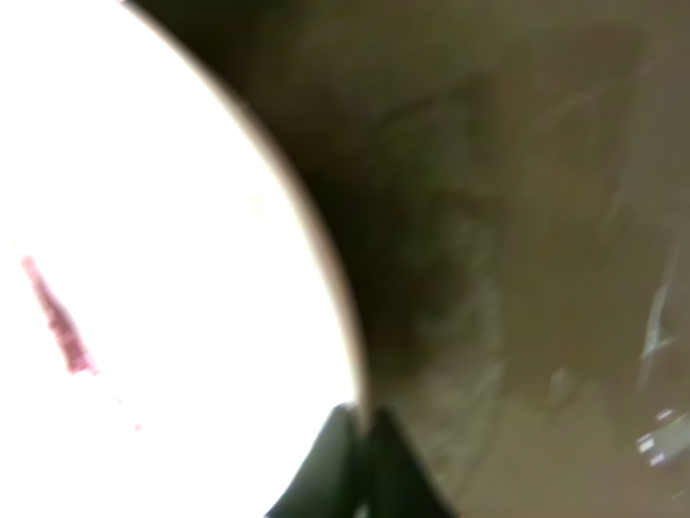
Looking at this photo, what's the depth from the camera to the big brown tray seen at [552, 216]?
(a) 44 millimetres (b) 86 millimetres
(b)
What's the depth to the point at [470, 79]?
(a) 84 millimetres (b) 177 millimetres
(a)
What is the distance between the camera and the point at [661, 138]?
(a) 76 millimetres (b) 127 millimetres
(a)
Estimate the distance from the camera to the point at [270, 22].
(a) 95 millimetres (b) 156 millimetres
(a)
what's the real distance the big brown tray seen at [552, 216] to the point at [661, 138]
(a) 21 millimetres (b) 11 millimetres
(a)
